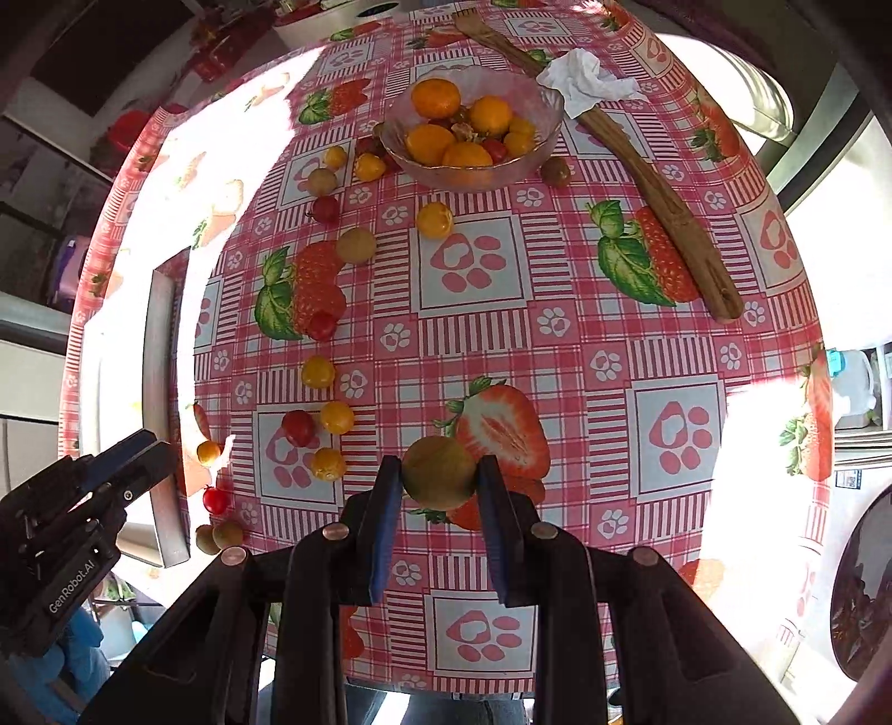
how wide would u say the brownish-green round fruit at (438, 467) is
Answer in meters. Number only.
0.024
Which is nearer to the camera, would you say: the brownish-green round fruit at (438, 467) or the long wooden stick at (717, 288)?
brownish-green round fruit
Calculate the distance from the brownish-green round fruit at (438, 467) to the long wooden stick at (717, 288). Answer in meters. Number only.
0.212
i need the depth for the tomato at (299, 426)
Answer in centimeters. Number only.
20.4
